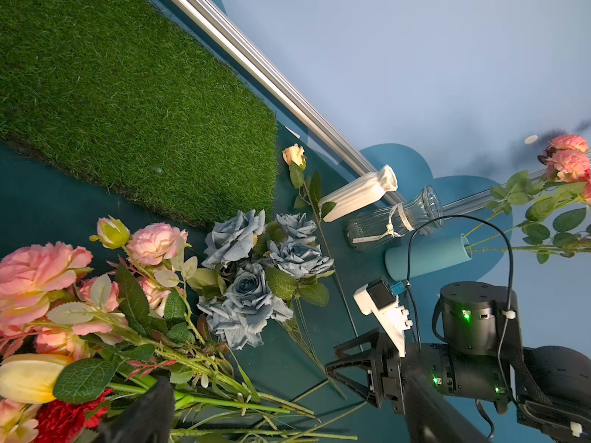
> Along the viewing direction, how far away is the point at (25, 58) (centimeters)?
28.2 cm, roughly.
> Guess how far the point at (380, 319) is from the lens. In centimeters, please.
It's about 29.0 cm away.
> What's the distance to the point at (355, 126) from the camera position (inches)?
Roughly 25.1 in from the viewpoint.
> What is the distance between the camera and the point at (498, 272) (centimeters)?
72.6 cm from the camera.
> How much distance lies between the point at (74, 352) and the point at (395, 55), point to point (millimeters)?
The distance is about 626 mm.
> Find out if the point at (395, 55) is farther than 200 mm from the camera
yes
